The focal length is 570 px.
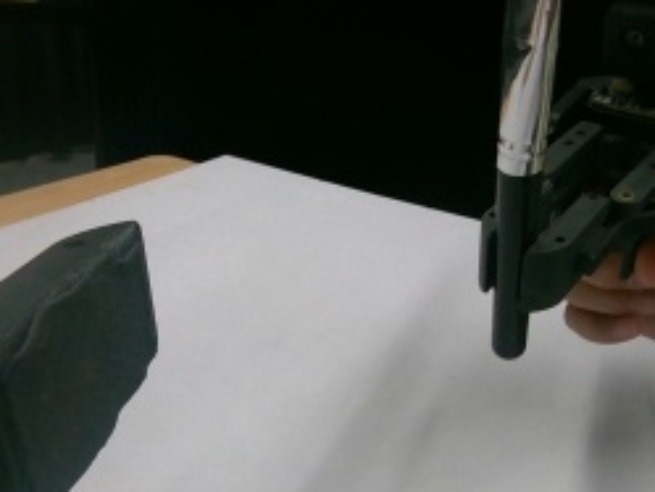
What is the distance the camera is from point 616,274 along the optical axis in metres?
0.226

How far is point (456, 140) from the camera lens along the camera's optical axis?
3.101ft

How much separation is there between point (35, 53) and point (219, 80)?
1386mm

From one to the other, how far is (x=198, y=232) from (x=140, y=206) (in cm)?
7.3

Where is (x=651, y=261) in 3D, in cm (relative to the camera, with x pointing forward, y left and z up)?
(20.5, -12.1, -0.6)

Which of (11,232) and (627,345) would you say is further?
(11,232)

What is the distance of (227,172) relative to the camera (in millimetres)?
644

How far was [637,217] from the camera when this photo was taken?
0.181m

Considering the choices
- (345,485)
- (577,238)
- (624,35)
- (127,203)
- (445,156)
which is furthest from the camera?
(445,156)

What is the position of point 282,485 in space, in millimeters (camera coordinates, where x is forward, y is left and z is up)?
(247, 19, -105)

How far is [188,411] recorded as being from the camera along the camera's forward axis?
285 millimetres

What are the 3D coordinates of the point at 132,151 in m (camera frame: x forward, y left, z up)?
(1.478, 0.483, 0.235)

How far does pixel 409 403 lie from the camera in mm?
305

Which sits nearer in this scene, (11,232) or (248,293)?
(248,293)

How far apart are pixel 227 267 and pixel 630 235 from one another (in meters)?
0.308

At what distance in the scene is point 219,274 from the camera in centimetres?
42.2

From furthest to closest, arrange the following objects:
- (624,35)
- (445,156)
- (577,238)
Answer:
1. (445,156)
2. (624,35)
3. (577,238)

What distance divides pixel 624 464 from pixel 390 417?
0.122 m

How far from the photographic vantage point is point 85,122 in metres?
2.555

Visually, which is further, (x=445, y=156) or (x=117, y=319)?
(x=445, y=156)

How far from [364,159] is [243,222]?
59.1 cm

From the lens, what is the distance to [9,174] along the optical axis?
229.1 cm
